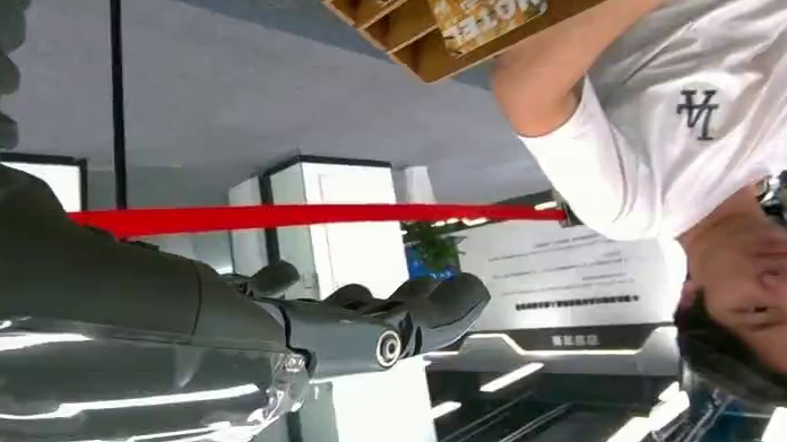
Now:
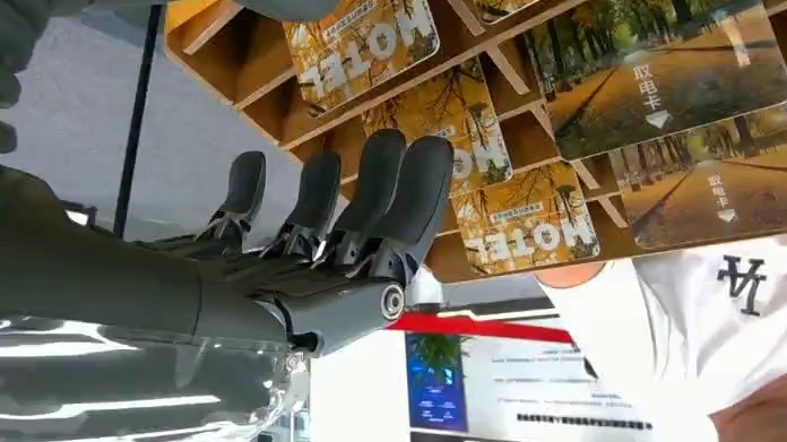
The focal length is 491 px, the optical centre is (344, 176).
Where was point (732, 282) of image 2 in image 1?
[689, 113]
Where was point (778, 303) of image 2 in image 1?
[729, 127]
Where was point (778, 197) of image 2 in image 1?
out of view
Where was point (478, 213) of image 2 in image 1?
[451, 5]
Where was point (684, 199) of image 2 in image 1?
out of view
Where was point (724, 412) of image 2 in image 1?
[690, 232]
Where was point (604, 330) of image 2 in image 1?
[580, 172]
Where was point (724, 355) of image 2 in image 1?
[684, 179]
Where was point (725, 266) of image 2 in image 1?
[683, 100]
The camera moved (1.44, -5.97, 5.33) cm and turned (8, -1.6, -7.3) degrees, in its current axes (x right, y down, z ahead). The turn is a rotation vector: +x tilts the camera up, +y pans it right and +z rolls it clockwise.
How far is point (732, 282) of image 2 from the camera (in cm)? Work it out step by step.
Same point in image 1: (689, 113)
Lens distortion: small
Corrected for the turn = (689, 113) rotated by (-8, 1.6, 7.3) degrees = (710, 227)
Shift in y = 227 - 282 = -55 px
Pixels from centre = 227 - 176 = 51 px
Depth = (focal length · move down - pixels from centre · move ahead) / shift = (491 · (-5.97) - 51 · 5.33) / (-55) = (-2931.27 - 271.83) / (-55) = -3203.1 / (-55) = 58.2 cm
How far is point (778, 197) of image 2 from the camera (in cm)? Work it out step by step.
Same point in image 1: out of view, so can't triangulate
Depth by eye ≈ 14.0 cm
